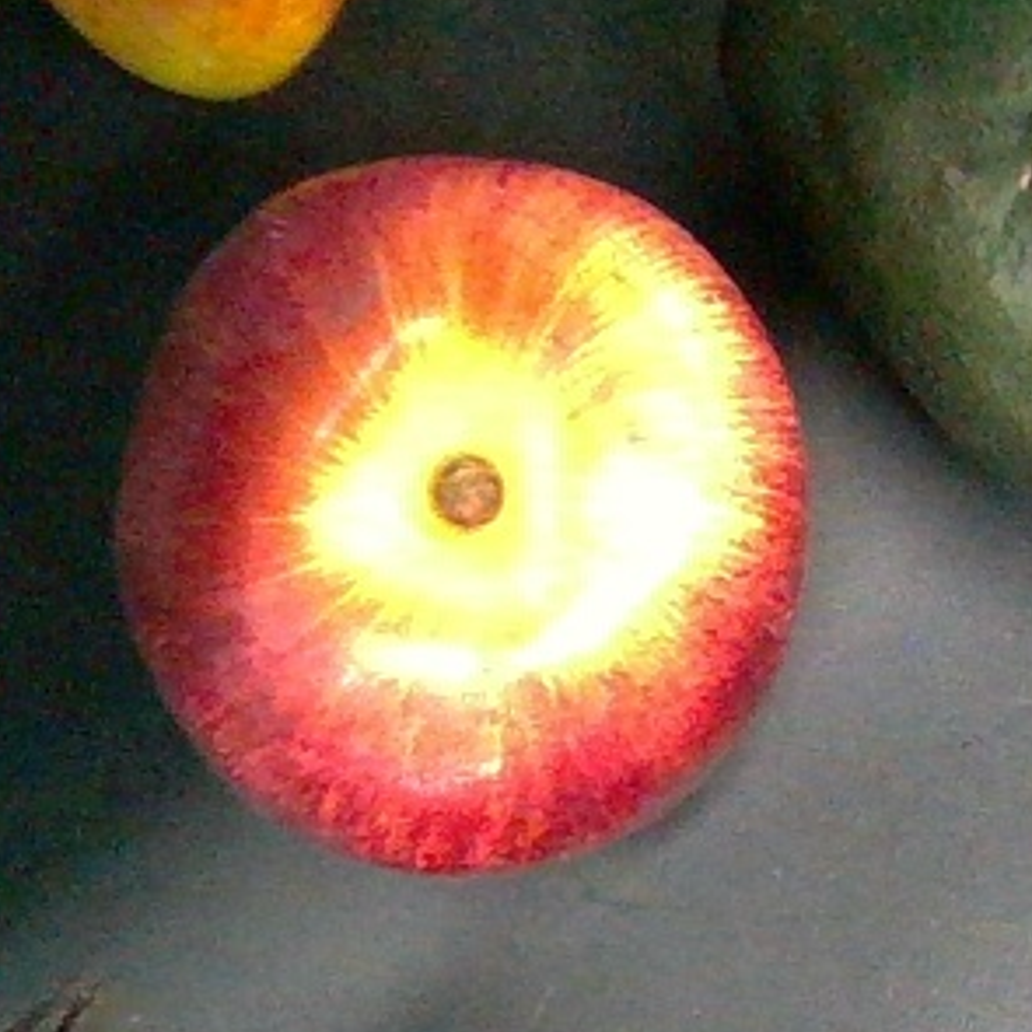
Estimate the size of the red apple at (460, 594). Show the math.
True size ≈ 6.9 cm
Edges: (460, 159), (460, 869)
Size in the image = 869 − 159 = 710 px
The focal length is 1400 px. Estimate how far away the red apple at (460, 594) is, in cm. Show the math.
Distance from the camera = focal length × true size / size in the image = 1400 × 6.9 / 710 = 13.6 cm
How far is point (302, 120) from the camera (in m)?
0.200
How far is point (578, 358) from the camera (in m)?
0.132
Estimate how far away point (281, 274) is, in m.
0.134
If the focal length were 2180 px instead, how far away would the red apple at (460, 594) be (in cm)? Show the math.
Distance from the camera = focal length × true size / size in the image = 2180 × 6.9 / 710 = 21.2 cm
